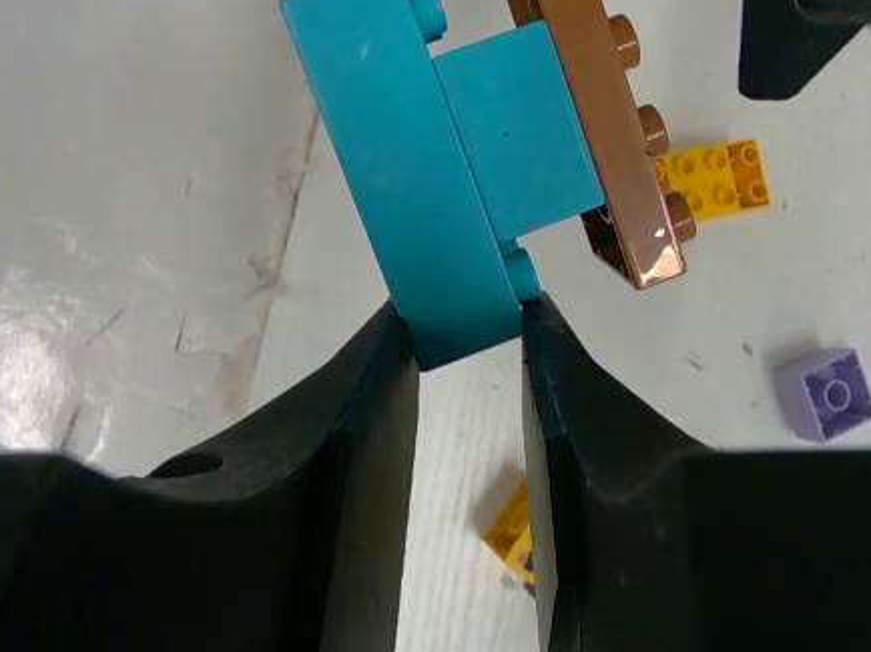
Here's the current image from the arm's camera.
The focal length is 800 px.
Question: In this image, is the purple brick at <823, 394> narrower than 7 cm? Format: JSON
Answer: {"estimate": true}

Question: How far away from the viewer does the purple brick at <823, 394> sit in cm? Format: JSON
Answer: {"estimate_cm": 33.9}

